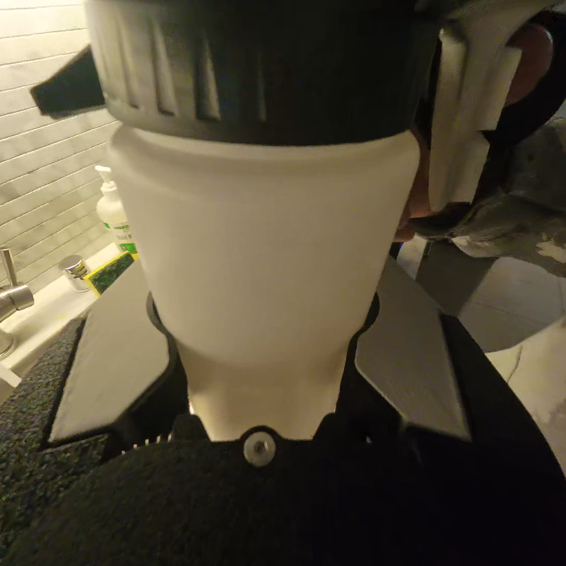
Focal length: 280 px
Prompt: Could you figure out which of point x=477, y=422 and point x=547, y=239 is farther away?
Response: Point x=547, y=239 is more distant.

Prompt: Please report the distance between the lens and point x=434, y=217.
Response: Approximately 6.9 inches.

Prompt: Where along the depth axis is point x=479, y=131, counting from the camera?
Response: That's 2.6 inches.

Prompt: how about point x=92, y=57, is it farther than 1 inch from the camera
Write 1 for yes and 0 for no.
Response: 1

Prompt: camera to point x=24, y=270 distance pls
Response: Roughly 19.3 inches.

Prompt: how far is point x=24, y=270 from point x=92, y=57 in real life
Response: Roughly 24.0 inches in a straight line.

